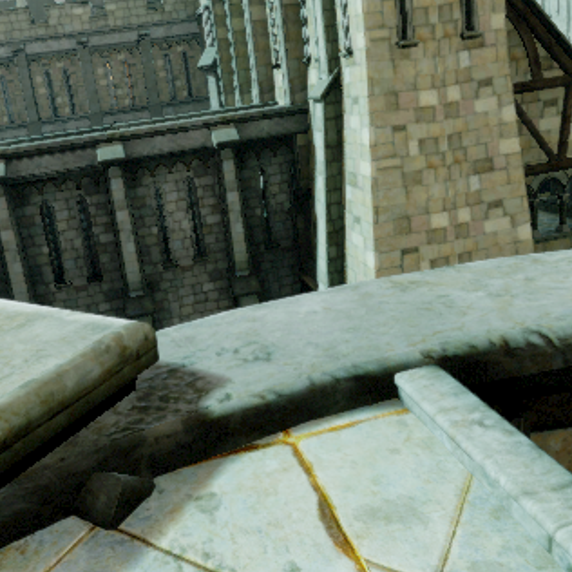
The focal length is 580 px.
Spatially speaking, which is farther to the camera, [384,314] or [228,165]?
[228,165]

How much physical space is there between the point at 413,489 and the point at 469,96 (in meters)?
13.6

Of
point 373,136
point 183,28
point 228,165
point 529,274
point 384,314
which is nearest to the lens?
point 384,314

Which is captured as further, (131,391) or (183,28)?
(183,28)

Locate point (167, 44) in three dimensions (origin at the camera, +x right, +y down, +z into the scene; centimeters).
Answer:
(-642, -1302, 2933)

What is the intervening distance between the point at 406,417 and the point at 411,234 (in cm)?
1245

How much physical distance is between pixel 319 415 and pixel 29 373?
3.20 feet

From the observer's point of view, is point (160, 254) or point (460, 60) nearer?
point (460, 60)

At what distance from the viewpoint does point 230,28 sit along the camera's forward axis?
2185 cm

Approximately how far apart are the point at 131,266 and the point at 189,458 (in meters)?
15.3

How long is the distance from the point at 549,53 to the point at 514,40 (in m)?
1.13

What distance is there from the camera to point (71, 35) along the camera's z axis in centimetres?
2751

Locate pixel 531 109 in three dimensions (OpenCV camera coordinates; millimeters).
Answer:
(6857, -5094, 16876)

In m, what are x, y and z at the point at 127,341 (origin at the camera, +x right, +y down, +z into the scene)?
(-0.55, 0.18, 1.96)

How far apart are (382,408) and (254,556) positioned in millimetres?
755

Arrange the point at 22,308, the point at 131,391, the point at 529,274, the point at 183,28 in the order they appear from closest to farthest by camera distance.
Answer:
the point at 131,391 → the point at 22,308 → the point at 529,274 → the point at 183,28

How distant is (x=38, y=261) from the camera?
16.2 meters

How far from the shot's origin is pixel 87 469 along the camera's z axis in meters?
1.74

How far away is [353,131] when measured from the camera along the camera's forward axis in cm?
1400

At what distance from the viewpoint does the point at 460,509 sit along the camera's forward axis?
1.67m

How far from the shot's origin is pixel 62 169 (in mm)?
15302

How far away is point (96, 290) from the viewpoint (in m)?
16.9

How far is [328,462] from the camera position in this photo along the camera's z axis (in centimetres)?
188
